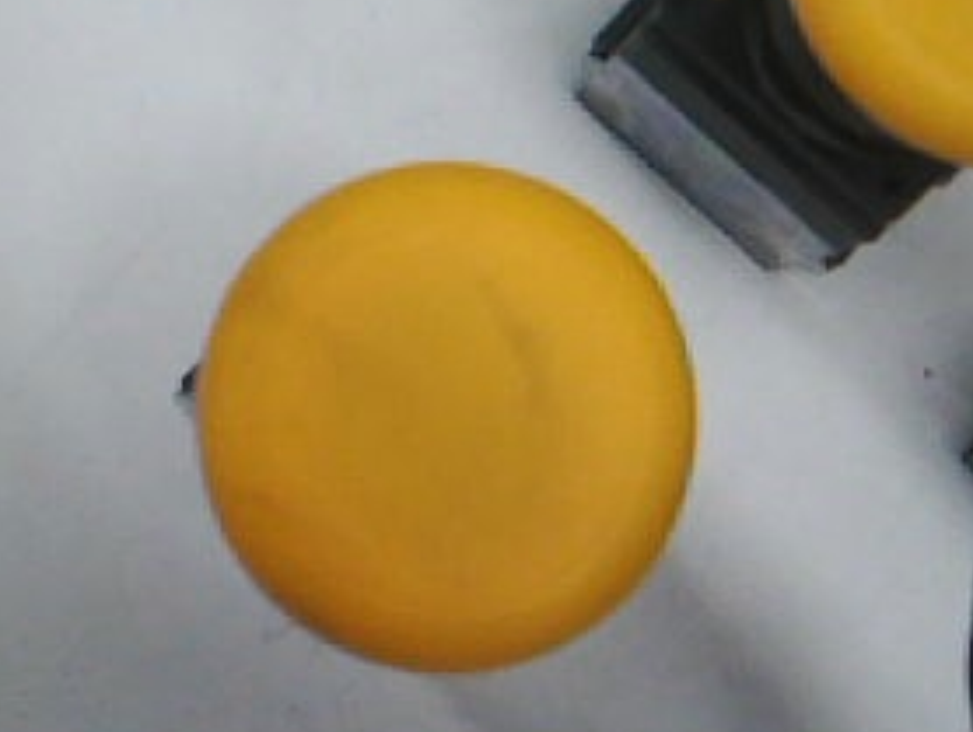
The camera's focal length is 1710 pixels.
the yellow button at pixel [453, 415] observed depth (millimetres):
128
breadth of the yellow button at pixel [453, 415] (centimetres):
3.8
